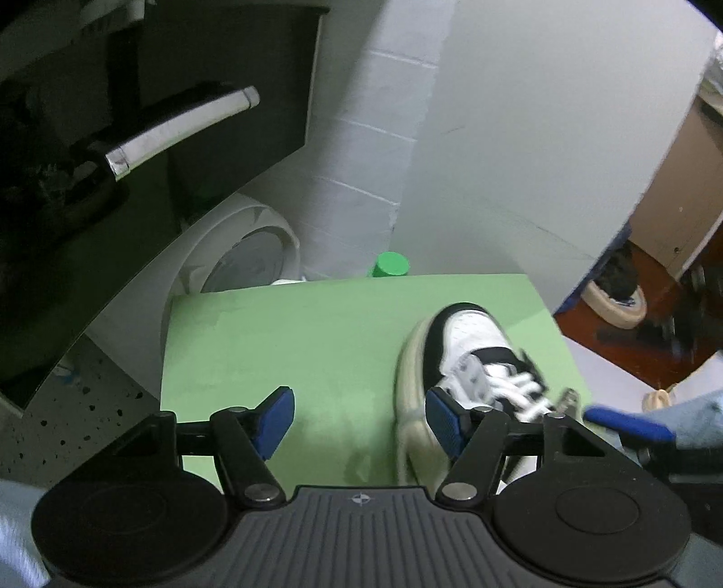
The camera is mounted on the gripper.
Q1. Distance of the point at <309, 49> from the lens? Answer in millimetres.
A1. 293

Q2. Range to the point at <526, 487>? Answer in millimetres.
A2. 57

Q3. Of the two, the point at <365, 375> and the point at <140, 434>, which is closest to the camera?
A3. point at <140, 434>

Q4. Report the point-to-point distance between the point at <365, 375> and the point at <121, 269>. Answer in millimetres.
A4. 233

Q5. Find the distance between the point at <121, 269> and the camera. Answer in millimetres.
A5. 217

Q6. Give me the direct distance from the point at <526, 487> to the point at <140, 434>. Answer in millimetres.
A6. 97

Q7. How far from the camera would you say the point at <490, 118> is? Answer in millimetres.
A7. 314

